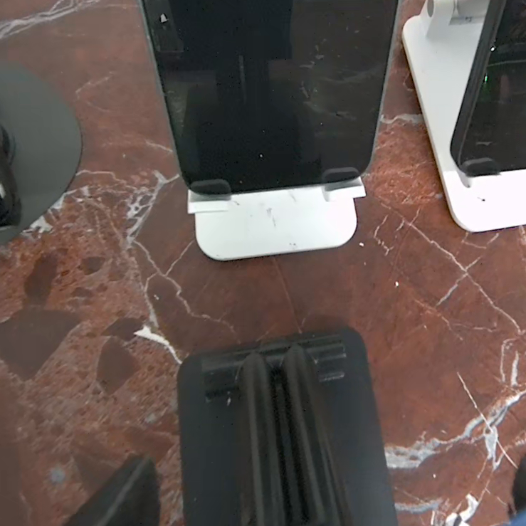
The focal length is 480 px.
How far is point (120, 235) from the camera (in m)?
0.195
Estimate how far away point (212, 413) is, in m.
0.172
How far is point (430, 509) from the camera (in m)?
0.175
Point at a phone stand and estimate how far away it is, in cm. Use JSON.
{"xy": [292, 219], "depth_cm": 19.9}
